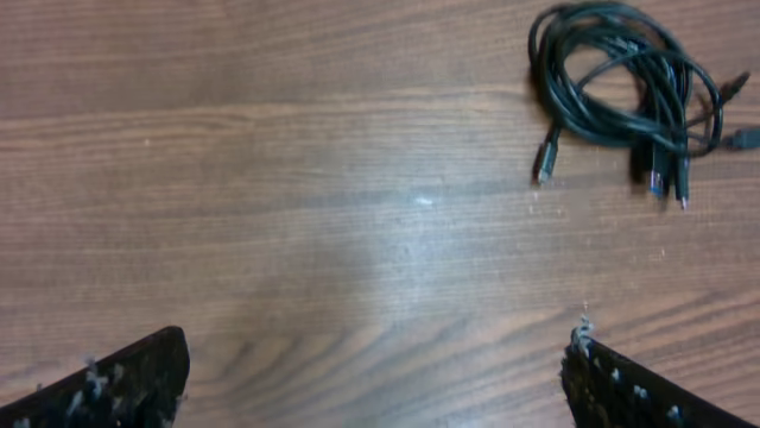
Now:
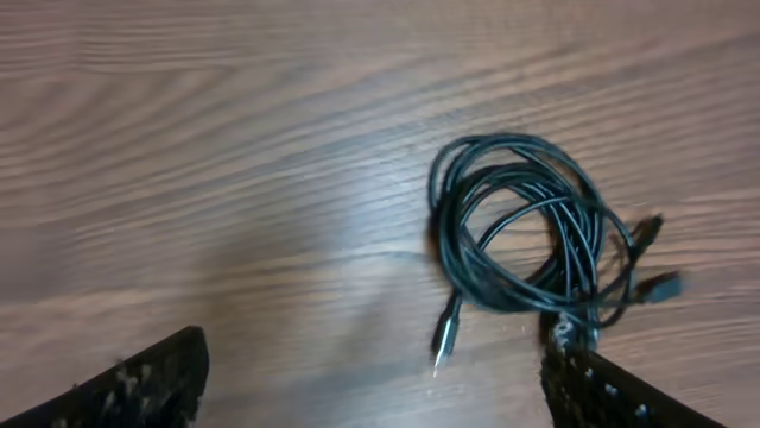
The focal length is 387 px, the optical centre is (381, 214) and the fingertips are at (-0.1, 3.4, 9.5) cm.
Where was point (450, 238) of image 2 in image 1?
[553, 75]
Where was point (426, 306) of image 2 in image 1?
[528, 137]
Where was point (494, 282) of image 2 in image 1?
[594, 110]
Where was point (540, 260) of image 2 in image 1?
[629, 108]
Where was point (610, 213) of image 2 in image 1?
[697, 66]
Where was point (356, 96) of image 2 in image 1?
out of view
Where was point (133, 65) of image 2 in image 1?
out of view
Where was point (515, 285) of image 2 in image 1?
[613, 113]
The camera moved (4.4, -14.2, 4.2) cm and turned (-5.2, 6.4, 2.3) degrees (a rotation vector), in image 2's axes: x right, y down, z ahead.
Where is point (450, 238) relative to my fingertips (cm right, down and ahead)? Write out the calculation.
Match in image 1: (553, 75)
Lens distortion: small
With the camera's turn undone = (553, 75) rotated by (5.2, -6.4, -2.3) degrees = (503, 35)
Shift in y = 35 − 238 = -203 px
Pixels from centre = 35 − 214 = -179 px
Depth = (focal length × move down − pixels from centre × move ahead) ÷ shift = (387 × (-14.2) − (-179) × 4.2) ÷ (-203) = (-5495.4 − (-751.8)) ÷ (-203) = -4743.6 ÷ (-203) = 23.4 cm
Right of the camera = (x − centre x) × depth ÷ focal length = (450 − 381) × 23.4 ÷ 387 = 4.2 cm
Down from the camera = (y − centre y) × depth ÷ focal length = (238 − 214) × 23.4 ÷ 387 = 1.5 cm
Offset = (right, down, depth) − fingertips = (4.2, 1.5, 23.4) − (-0.1, 3.4, 9.5) = (4.3, -1.9, 13.9) cm
Would the fingertips close on that exact spot? no
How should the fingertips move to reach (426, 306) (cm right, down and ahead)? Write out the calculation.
Match in image 1: (528, 137)
Lens distortion: small
With the camera's turn undone = (528, 137) rotated by (5.2, -6.4, -2.3) degrees = (479, 98)
Shift in y = 98 − 306 = -208 px
Pixels from centre = 98 − 214 = -116 px
Depth = (focal length × move down − pixels from centre × move ahead) ÷ shift = (387 × (-14.2) − (-116) × 4.2) ÷ (-208) = (-5495.4 − (-487.2)) ÷ (-208) = -5008.2 ÷ (-208) = 24.1 cm
Right of the camera = (x − centre x) × depth ÷ focal length = (426 − 381) × 24.1 ÷ 387 = 2.8 cm
Down from the camera = (y − centre y) × depth ÷ focal length = (306 − 214) × 24.1 ÷ 387 = 5.7 cm
Offset = (right, down, depth) − fingertips = (2.8, 5.7, 24.1) − (-0.1, 3.4, 9.5) = (2.9, 2.3, 14.6) cm
Would the fingertips close on that exact spot? no
